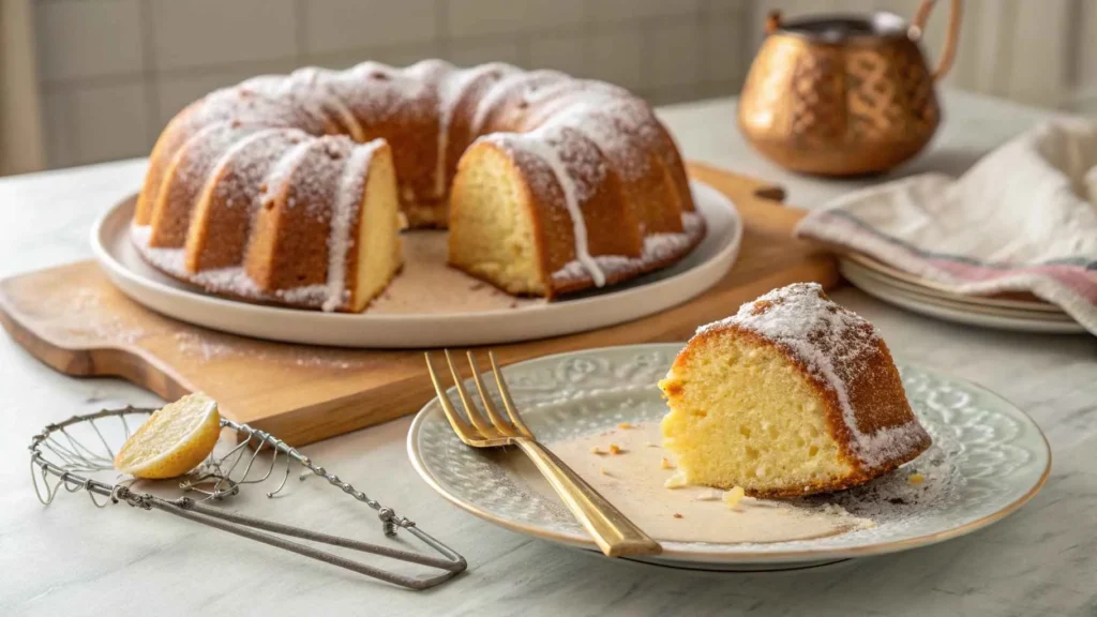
<question>Estimate the true distance between the wire whisk at (x=221, y=480) and the cake slice at (x=789, y=400).</question>
<answer>215 mm</answer>
<question>Estimate the true distance between the gold fork at (x=544, y=461) and pixel (x=915, y=281).</question>
<answer>275 mm</answer>
<question>Estimate the true distance between pixel (x=460, y=92) and pixel (x=1093, y=422).</question>
<answer>398 mm</answer>
<question>How far away from the viewer does pixel (x=176, y=261) sit?</question>
<answer>888 mm</answer>
<question>Please report the distance between the lens and the gold fork at (x=544, y=461).</question>
<answer>667 mm</answer>
<question>Judging by depth only, is pixel (x=915, y=281) nearer to the viewer than the wire whisk at (x=221, y=480)?</question>
<answer>nope</answer>
